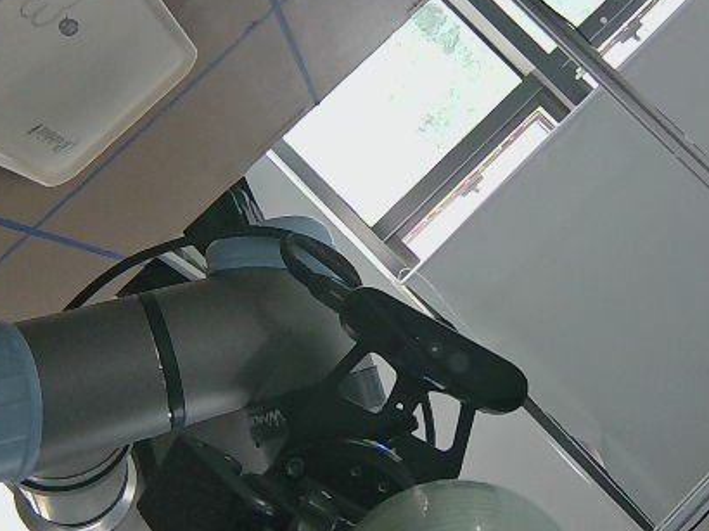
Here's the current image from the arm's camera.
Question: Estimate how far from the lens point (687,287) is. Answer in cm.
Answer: Looks like 247.6 centimetres.

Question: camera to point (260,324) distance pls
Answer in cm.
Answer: Roughly 43.6 centimetres from the viewpoint.

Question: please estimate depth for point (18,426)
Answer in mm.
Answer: 390 millimetres or so.

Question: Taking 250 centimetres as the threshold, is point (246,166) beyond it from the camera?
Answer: no

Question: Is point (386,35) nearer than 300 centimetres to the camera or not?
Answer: yes

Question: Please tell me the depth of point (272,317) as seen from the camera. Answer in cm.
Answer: About 43.9 centimetres from the camera.

